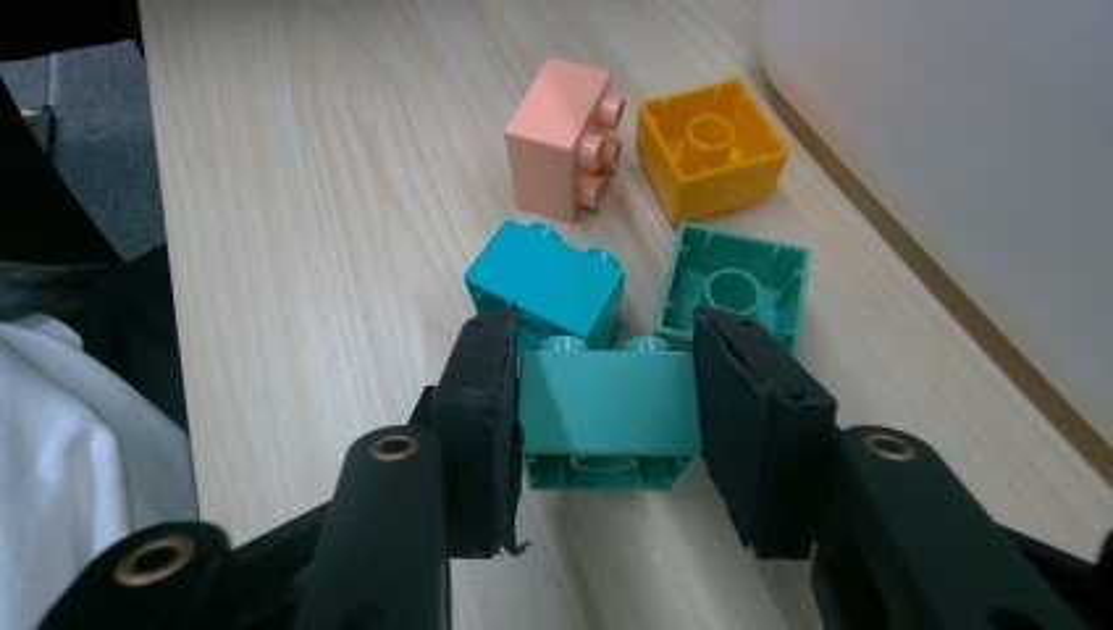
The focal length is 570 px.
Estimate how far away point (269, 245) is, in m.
0.17
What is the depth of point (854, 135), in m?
0.16
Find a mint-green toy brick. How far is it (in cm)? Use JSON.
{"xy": [607, 408], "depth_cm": 9.5}
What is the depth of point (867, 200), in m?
0.17
